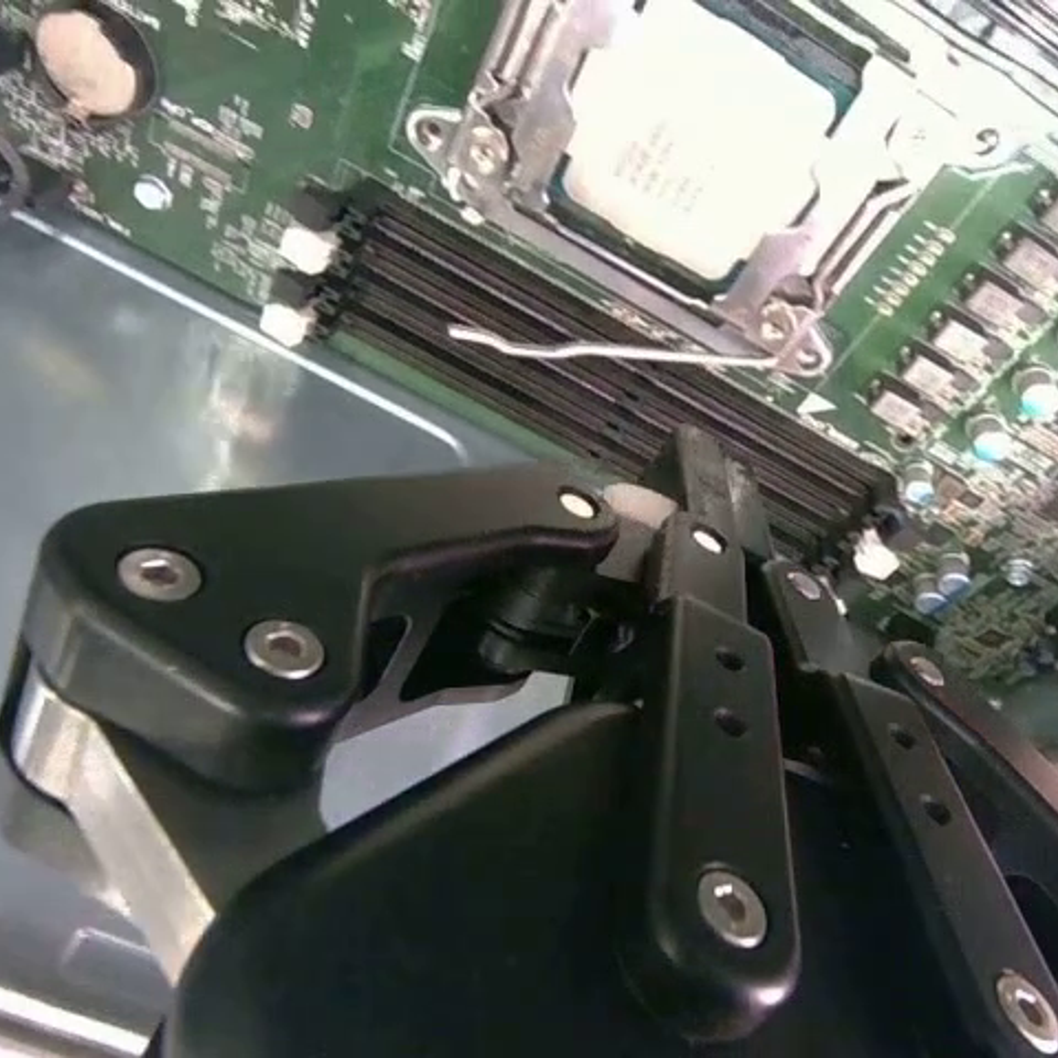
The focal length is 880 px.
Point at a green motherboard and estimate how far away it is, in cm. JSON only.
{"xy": [1041, 554], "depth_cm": 22.7}
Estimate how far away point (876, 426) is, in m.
0.210
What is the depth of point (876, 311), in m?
0.191
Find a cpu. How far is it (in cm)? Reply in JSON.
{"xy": [693, 137], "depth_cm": 16.5}
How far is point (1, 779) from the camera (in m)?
0.077
